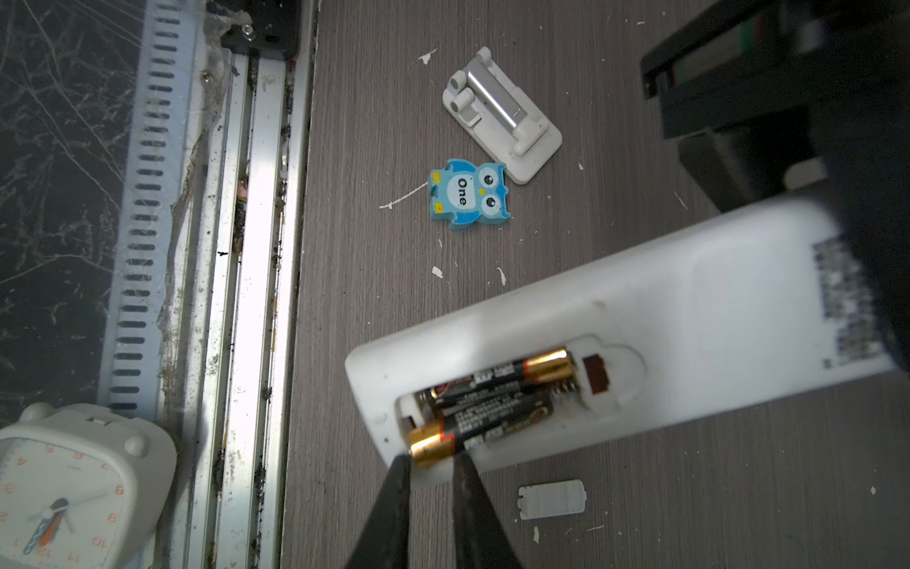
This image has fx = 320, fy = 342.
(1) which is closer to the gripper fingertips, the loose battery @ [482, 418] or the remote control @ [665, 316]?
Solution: loose battery
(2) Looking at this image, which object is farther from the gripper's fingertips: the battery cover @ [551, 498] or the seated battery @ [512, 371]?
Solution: battery cover
